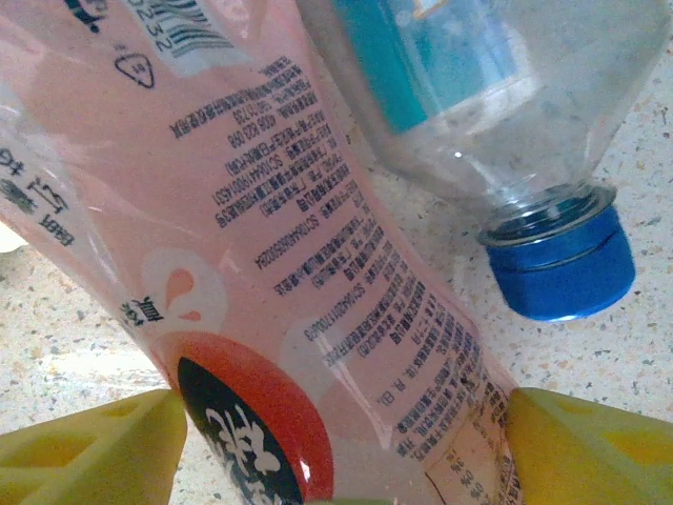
### distance camera the blue-capped bottle @ (552, 264)
Use meters.
0.090 metres

### What is the Euclidean distance between the pink-labelled bottle @ (317, 317) and pixel (150, 167)? Use meters.
0.035 metres

### Between the pink-labelled bottle @ (317, 317) and pixel (212, 470), which is further from where the shot was taken?
pixel (212, 470)

### Which object, pixel (36, 93) or pixel (63, 344), has more distance to the camera?
pixel (63, 344)

### What depth would a depth sensor at the camera report for pixel (286, 306)? Use meters.
0.069 metres

### What is the depth value of pixel (150, 167)? Use meters.
0.061 metres

### Tell me how far it is between pixel (36, 93) and the blue-capped bottle @ (552, 264). Use meters.
0.099 metres

